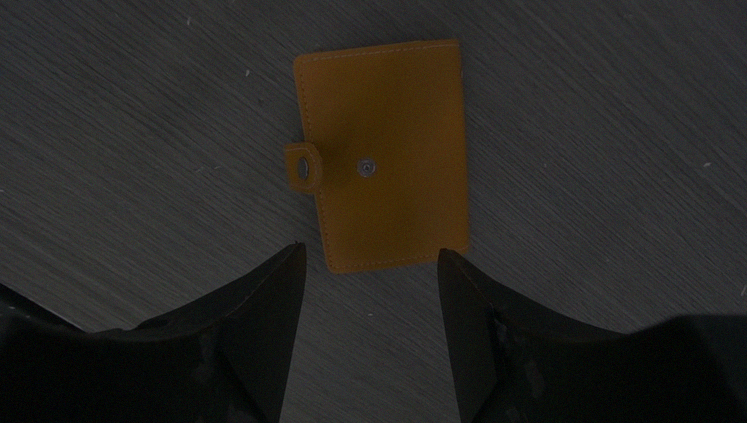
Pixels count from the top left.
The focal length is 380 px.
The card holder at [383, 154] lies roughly 52 mm from the fingertips.
